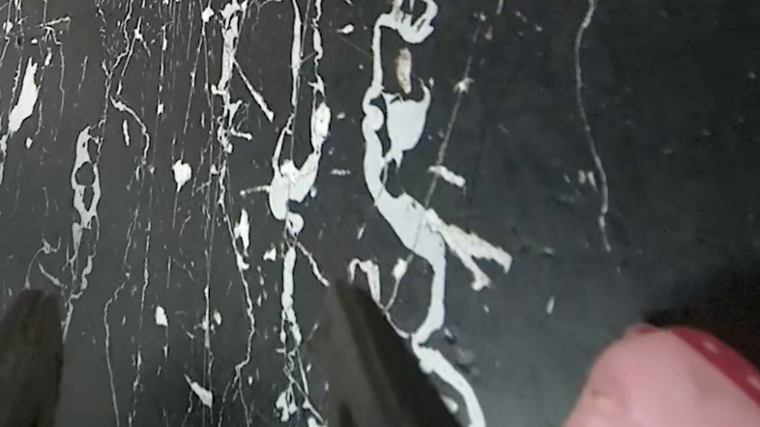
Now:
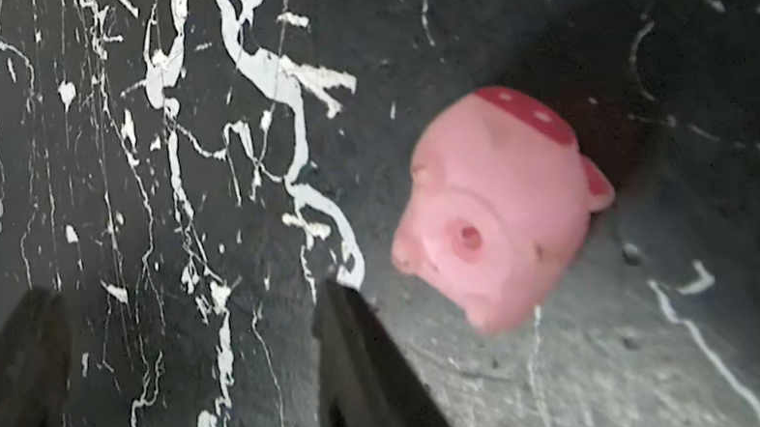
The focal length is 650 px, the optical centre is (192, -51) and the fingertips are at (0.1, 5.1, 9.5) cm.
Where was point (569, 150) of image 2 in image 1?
out of view
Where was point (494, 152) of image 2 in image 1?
[697, 407]
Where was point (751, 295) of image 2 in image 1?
out of view
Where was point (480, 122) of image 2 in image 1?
[683, 369]
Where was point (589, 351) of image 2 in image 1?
out of view
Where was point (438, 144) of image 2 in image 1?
[624, 373]
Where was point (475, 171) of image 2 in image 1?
[668, 420]
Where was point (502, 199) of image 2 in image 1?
out of view
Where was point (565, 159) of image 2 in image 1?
out of view
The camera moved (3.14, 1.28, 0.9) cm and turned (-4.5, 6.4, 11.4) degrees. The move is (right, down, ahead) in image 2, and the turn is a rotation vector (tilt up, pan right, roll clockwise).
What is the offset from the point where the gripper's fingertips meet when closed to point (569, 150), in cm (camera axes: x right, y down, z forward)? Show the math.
Same point in image 1: out of view, so can't triangulate
Depth by eye ≈ 11.5 cm
Right of the camera ≈ 6.7 cm
Down from the camera ≈ 3.3 cm
Offset = (right, down, depth) - fingertips = (6.7, 3.3, 11.5) - (0.1, 5.1, 9.5) = (6.6, -1.8, 2.0) cm
Between the fingers? no
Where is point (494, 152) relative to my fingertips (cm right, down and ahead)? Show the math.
Same point in image 1: (697, 407)
Lens distortion: small
Corrected for the turn = (697, 407) rotated by (4.5, -6.4, -11.4) degrees = (636, 216)
Parallax in x = 636 - 494 = 142 px
Pixels from centre = 636 - 192 = 444 px
Depth = (focal length × move right - pixels from centre × move ahead) / parallax = (650 × 3.14 - 444 × 0.9) / 142 = (2041 - 399.6) / 142 = 1641.4 / 142 = 11.6 cm
Right of the camera ≈ 5.4 cm
Down from the camera ≈ 3.4 cm
Offset = (right, down, depth) - fingertips = (5.4, 3.4, 11.6) - (0.1, 5.1, 9.5) = (5.3, -1.7, 2.1) cm
Between the fingers? no
